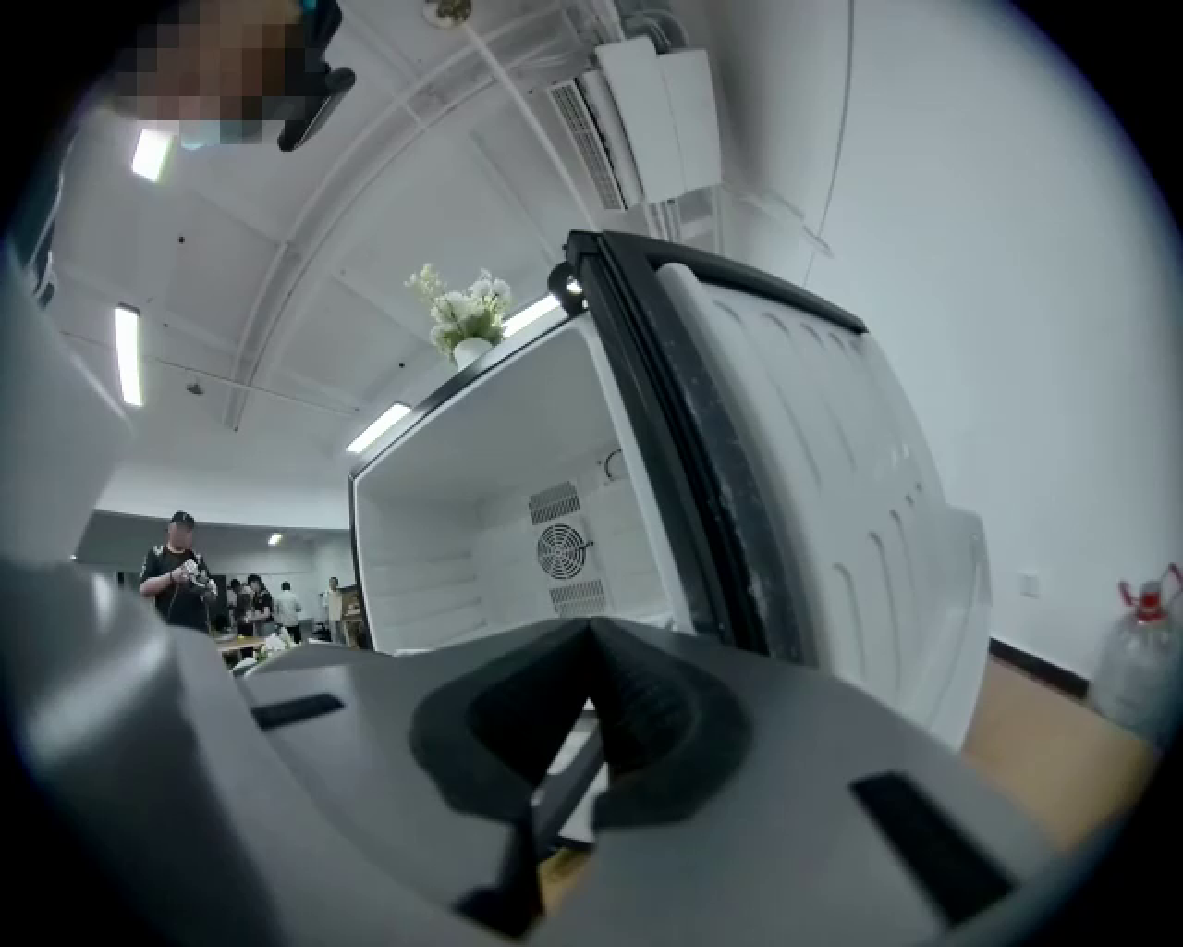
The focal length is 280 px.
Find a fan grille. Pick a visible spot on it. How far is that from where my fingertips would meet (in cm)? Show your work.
Where the fingertips would meet: at (577, 605), depth ≈ 10.7 cm
Fan grille: at (561, 544), depth ≈ 39.6 cm
Ahead = object depth − fingertip depth = 39.6 − 10.7 = 28.9 cm
Right of the fingertips ≈ -4.2 cm
Down from the fingertips ≈ 5.0 cm
Straight-line distance = √(ahead² + right² + down²) = √(28.9² + (-4.2)² + 5.0²) = 29.6 cm
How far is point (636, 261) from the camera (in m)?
0.131
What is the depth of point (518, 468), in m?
0.395
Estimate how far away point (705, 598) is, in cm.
9.9
